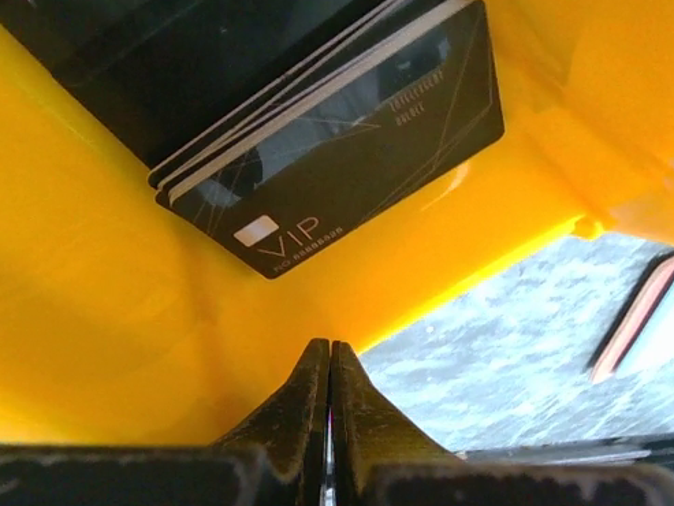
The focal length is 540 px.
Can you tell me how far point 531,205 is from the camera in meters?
0.148

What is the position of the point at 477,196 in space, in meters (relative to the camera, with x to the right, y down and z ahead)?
(0.040, -0.016, 0.153)

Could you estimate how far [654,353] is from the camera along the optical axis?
31.7 cm

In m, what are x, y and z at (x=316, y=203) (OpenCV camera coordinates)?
(-0.006, -0.014, 0.151)

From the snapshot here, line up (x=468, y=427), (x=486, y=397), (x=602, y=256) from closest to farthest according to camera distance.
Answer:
(x=602, y=256) → (x=486, y=397) → (x=468, y=427)

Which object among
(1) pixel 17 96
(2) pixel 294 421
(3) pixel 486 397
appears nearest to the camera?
(2) pixel 294 421

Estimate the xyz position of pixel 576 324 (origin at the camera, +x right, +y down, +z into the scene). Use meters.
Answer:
(0.128, 0.038, 0.283)

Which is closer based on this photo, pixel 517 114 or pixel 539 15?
pixel 539 15

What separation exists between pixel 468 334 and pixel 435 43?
0.524 ft

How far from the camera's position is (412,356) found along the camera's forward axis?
0.828 feet

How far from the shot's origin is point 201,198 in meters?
0.139

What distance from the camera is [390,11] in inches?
4.84

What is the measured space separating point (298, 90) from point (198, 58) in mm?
24

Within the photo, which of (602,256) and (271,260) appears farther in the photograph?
(602,256)

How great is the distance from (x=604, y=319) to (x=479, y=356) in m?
0.076

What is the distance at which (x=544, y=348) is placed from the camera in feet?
0.956

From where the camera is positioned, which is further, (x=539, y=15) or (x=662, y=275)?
(x=662, y=275)

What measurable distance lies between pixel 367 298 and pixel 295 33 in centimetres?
7.3

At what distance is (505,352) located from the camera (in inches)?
10.99

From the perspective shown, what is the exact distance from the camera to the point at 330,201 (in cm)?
15.3

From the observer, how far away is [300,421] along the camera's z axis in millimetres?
83

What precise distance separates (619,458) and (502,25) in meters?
0.518
